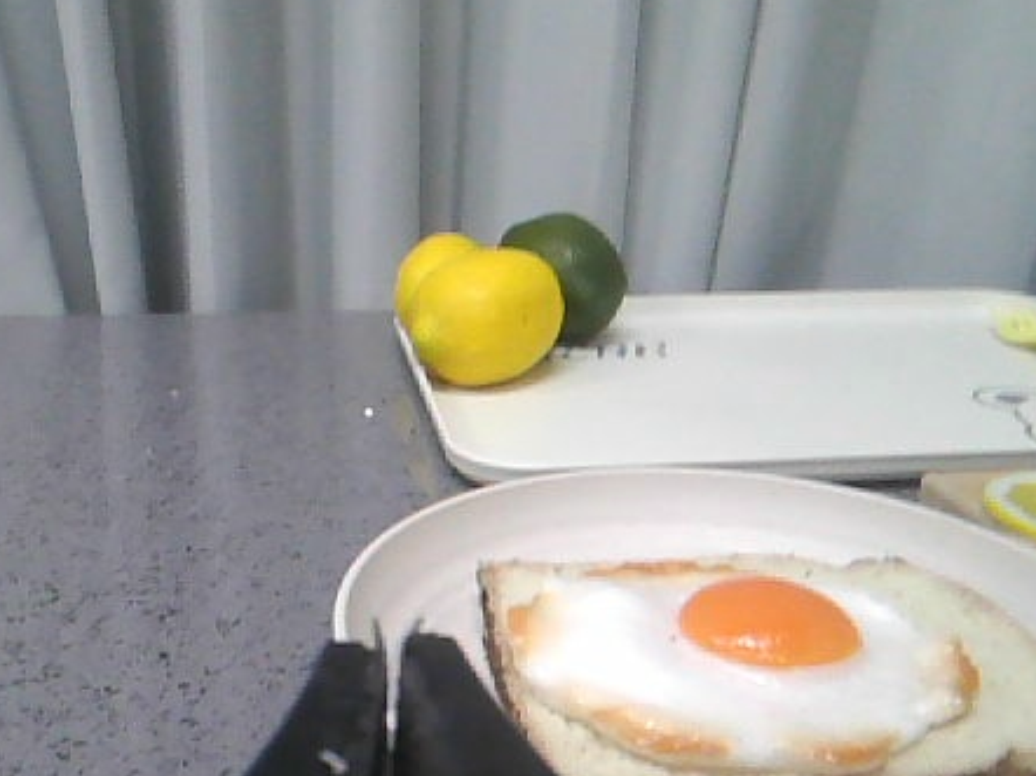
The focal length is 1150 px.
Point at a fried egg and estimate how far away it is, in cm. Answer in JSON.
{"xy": [706, 666], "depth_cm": 26.6}
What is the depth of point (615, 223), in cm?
72.9
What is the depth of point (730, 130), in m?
0.719
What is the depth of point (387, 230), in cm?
71.5
